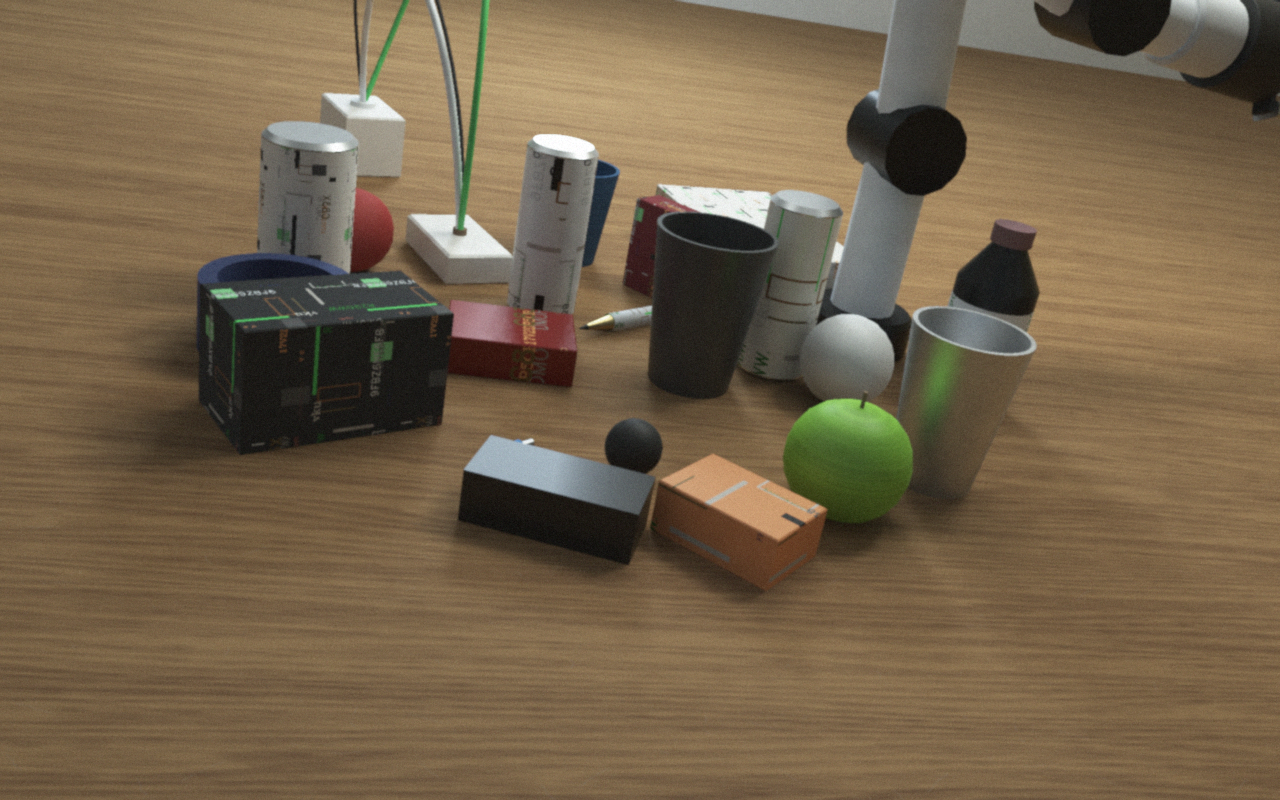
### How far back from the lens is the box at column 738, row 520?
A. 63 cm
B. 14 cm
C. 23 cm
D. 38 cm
A

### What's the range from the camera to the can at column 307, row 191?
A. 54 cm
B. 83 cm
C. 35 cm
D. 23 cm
B

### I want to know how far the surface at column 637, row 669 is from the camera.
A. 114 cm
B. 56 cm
B

